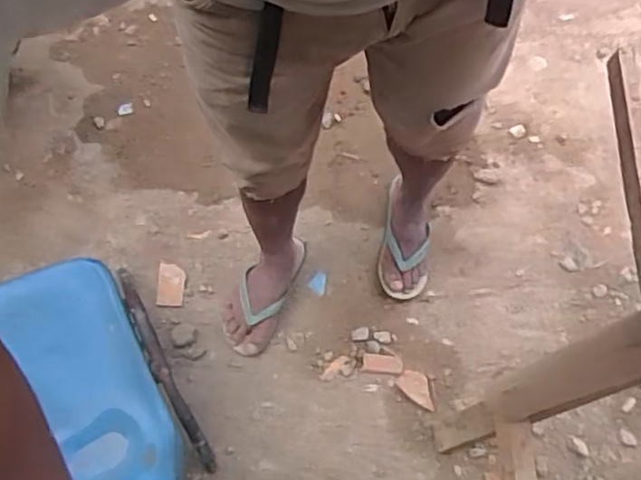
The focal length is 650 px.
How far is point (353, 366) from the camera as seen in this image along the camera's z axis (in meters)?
1.28

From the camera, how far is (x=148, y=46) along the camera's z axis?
1.52 m

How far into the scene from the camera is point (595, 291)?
1366mm

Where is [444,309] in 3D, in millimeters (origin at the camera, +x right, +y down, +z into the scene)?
(234, 136, 1324)

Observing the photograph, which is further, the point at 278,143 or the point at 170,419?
the point at 170,419

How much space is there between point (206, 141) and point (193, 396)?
57.1 cm

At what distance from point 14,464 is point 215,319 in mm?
894

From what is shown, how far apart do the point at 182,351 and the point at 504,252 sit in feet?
2.25

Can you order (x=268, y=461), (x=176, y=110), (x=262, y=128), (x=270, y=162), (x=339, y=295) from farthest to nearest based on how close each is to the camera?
(x=176, y=110) > (x=339, y=295) > (x=268, y=461) > (x=270, y=162) > (x=262, y=128)

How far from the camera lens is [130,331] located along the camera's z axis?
41.49 inches

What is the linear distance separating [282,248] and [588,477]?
671 millimetres

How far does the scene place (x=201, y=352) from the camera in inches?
49.74

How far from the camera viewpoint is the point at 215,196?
1394 mm

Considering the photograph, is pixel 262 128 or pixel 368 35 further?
pixel 262 128

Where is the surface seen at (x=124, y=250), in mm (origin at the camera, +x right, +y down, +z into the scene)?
(-419, 23, 1332)

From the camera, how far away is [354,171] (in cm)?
145.1

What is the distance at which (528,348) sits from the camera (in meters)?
1.31

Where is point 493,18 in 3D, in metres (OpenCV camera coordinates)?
(0.166, -0.218, 0.658)

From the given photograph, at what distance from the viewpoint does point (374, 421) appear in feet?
4.08

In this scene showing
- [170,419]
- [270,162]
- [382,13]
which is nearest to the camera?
[382,13]

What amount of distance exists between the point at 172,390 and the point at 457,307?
0.58m

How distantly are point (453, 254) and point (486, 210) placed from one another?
13.7 cm
